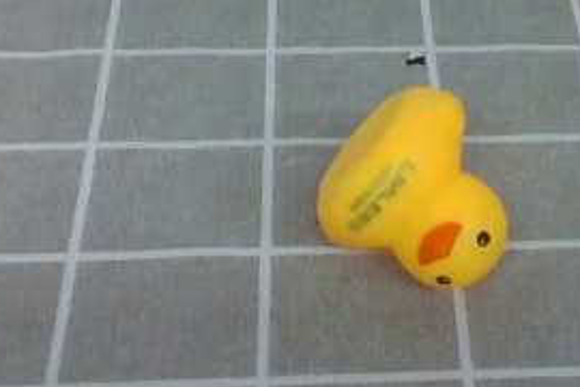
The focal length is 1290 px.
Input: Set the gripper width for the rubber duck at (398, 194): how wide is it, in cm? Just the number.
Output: 4.7
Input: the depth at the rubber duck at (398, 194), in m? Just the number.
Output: 0.326
